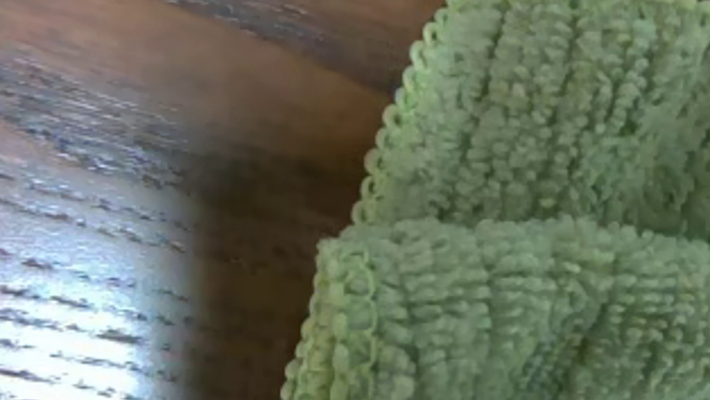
Operator: How long would a straight line from point (32,87) to point (390,218) be? I need it in cm.
Robot: About 4.0 cm.
Operator: How long would a straight line from point (290,150) to point (270,57) be? I need it in cm.
Robot: About 1.0 cm.
Operator: What depth would a depth sensor at the camera report for point (290,150)? I need it in cm.
Robot: About 8.7 cm.
Operator: How far does the camera sit from point (32,87)? I need it in cm.
Robot: About 8.6 cm.
